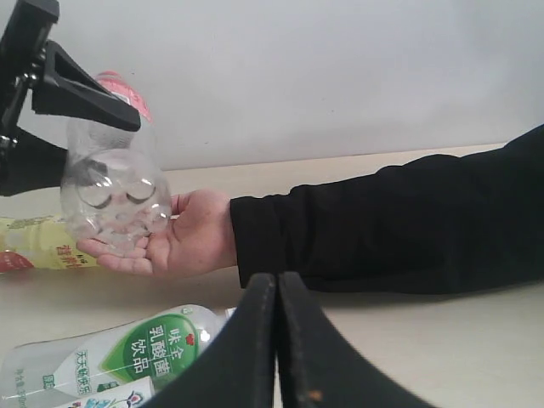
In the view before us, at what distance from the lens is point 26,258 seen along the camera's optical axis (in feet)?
1.522

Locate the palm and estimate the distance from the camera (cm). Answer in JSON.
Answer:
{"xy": [194, 231], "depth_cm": 35.6}

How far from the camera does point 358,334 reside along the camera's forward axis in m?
0.367

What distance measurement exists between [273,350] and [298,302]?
13 millimetres

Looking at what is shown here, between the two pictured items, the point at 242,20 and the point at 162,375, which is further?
the point at 242,20

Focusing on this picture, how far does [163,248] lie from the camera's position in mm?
360

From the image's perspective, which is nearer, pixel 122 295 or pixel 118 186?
pixel 118 186

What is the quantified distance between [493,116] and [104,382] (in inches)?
25.61

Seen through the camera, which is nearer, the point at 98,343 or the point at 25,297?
the point at 98,343

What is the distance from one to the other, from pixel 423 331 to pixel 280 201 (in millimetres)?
167

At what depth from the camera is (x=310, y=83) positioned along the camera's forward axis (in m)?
0.635

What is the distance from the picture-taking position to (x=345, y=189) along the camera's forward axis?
0.356 meters

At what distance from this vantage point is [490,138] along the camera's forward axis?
0.691 meters

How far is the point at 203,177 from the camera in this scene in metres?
0.671

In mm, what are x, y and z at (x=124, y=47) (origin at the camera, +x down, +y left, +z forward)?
(-201, 210, 605)

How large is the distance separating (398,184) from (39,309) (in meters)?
0.367

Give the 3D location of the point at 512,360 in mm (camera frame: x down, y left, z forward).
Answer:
(137, -191, 335)

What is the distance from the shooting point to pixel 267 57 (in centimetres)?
61.4
